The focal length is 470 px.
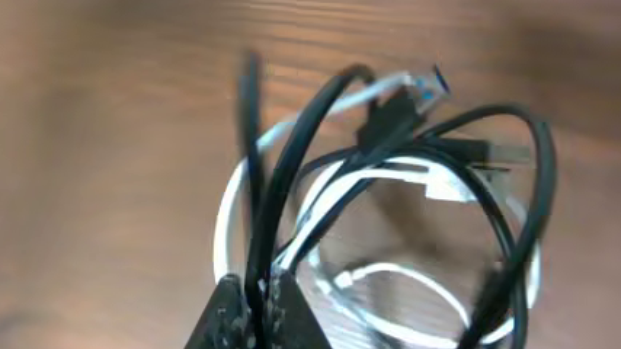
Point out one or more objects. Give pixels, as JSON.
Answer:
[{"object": "white cable", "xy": [390, 268]}, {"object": "black cable", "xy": [534, 166]}]

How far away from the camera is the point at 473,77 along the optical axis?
0.278 metres

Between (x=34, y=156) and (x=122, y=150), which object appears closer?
(x=122, y=150)

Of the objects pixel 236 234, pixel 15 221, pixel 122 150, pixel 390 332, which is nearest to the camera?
pixel 390 332

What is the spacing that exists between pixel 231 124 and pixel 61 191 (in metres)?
0.160

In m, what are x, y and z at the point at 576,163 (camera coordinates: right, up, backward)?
(0.133, 0.006, -0.257)

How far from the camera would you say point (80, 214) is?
35.1 centimetres

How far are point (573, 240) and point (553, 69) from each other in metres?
0.090

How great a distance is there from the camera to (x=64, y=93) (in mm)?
377

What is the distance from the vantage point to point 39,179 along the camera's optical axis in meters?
0.371

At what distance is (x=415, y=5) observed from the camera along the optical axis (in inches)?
11.60

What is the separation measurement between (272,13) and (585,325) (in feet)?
0.831

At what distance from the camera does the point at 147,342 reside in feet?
1.039

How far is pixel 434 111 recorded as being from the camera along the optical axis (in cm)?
28.2

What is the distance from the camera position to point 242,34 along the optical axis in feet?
1.083

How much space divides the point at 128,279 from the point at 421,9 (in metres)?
0.267

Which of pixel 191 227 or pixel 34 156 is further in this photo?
pixel 34 156

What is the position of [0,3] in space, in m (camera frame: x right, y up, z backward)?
(-0.309, 0.171, -0.425)
